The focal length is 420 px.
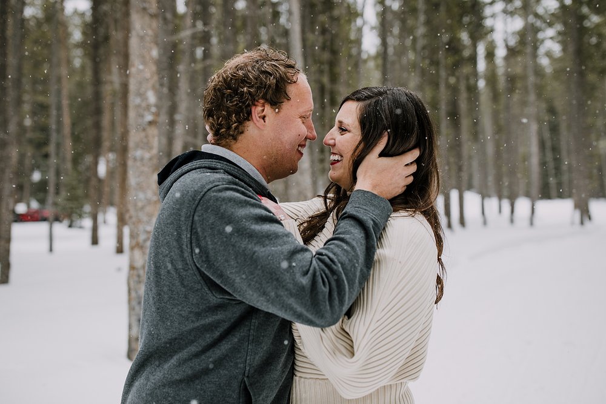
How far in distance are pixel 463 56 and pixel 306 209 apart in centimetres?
2266

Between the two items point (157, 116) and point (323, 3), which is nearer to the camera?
point (157, 116)

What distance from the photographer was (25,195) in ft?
116

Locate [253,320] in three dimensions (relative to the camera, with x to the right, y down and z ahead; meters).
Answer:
(-0.18, 0.44, 1.56)

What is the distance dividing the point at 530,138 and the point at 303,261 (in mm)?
22720

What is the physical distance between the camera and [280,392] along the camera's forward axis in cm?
180

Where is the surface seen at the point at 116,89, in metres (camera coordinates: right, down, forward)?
(-8.63, -5.21, 19.62)

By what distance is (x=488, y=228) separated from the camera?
66.0ft

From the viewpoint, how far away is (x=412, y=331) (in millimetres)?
1612

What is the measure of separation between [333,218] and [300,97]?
1.98 feet

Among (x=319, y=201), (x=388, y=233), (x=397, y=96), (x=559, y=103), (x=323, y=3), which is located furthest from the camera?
(x=559, y=103)

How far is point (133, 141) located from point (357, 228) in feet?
16.5

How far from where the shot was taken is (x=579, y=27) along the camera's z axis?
63.8ft

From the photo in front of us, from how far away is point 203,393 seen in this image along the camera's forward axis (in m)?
1.51

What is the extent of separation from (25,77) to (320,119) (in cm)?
1939

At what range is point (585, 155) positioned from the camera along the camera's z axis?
19.3 m

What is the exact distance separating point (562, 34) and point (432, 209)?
82.4 feet

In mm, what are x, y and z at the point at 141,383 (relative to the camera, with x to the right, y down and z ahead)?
(-599, 672, 1577)

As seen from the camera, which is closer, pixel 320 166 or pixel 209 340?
pixel 209 340

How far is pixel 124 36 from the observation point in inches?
536

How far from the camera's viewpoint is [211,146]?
174 cm

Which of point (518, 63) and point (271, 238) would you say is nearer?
point (271, 238)

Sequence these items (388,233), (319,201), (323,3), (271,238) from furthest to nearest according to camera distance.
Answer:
(323,3) > (319,201) > (388,233) > (271,238)
